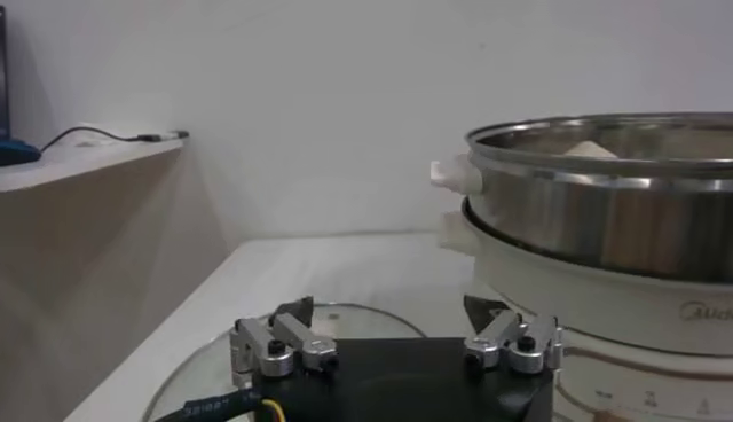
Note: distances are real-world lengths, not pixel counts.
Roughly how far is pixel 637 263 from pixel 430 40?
498 mm

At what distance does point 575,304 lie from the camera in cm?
26.9

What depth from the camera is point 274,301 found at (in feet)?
1.726

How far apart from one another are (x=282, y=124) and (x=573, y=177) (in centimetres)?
54.4

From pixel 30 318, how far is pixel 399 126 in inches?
37.12

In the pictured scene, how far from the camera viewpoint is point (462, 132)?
0.660m

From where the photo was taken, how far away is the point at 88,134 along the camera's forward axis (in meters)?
0.667

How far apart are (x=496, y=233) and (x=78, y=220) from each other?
843mm

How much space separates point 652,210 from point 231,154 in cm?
65.6

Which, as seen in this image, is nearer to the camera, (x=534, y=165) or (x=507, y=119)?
(x=534, y=165)

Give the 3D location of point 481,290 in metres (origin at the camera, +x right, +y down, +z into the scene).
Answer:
(0.109, 0.074, 0.368)

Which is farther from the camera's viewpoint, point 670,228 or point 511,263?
point 511,263

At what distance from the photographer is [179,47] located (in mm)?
650

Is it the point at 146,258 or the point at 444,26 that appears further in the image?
the point at 146,258

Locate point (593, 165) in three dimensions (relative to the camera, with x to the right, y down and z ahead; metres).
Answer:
(0.139, -0.030, 0.232)

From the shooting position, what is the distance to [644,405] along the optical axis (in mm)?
258

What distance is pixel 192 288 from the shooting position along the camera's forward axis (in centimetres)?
80.3

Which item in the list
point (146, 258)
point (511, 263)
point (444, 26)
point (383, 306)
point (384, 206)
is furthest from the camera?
point (146, 258)

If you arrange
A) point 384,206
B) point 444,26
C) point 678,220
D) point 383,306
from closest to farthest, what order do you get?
point 678,220
point 383,306
point 444,26
point 384,206

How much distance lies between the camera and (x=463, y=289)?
0.515 meters

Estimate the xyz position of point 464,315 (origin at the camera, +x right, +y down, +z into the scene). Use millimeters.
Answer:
(116, 124, 461)

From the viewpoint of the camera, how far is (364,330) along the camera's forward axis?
0.436m

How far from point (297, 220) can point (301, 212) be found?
20mm
